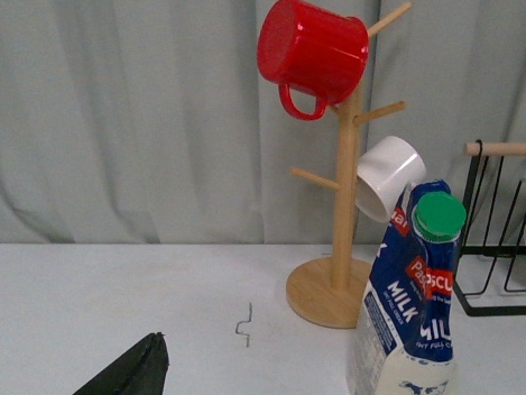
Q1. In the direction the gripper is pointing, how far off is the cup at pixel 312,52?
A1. about 29.4 cm

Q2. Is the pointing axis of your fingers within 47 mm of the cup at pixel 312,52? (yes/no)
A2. yes

